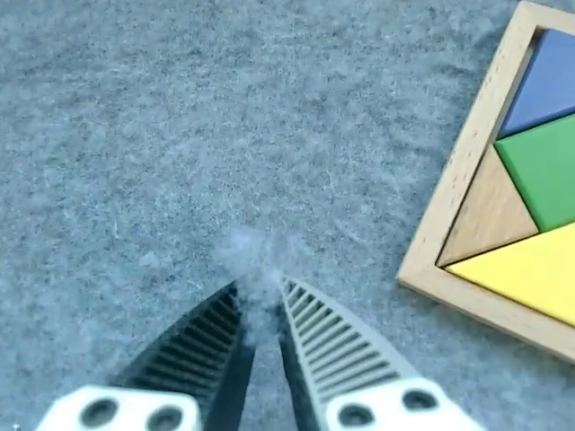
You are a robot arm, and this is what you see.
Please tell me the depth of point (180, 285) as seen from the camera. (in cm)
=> 15.4 centimeters
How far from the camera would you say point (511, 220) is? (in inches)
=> 5.3 inches
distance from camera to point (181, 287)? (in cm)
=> 15.3 centimeters
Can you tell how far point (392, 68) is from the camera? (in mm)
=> 165 millimeters
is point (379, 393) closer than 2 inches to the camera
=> No
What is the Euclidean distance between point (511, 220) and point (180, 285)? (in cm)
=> 11.9 centimeters
